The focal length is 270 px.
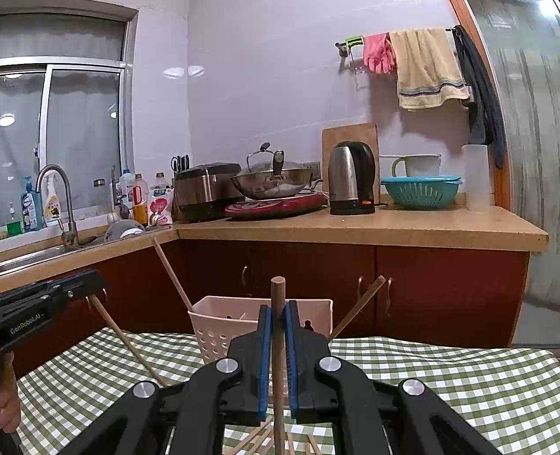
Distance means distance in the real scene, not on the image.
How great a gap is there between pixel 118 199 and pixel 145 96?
0.70 metres

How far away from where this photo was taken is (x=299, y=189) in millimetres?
999

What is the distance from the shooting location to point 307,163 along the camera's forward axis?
4.084ft

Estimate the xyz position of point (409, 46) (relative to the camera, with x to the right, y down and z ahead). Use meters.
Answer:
(0.511, -0.730, 0.796)

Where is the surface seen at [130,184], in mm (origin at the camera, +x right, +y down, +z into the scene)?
(-773, -236, 1235)

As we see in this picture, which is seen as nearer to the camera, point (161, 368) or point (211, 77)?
point (161, 368)

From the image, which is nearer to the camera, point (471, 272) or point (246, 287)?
point (471, 272)

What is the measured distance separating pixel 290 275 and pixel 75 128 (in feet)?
4.98

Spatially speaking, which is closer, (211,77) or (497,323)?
(497,323)

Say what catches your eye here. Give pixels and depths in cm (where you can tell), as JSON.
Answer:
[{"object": "pink holder", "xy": [222, 327], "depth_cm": 31.0}, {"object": "chopstick", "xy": [278, 389]}, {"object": "kitchen counter", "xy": [363, 226], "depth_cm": 59.7}]

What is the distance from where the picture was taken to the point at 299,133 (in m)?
1.25

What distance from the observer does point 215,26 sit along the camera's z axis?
55.55 inches

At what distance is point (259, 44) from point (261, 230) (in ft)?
3.87

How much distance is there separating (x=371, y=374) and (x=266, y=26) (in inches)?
64.78

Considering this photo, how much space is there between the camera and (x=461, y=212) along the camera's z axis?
0.67 meters

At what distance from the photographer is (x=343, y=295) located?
2.106 ft

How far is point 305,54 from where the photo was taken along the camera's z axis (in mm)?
1142

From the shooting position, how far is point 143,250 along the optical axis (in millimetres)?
849
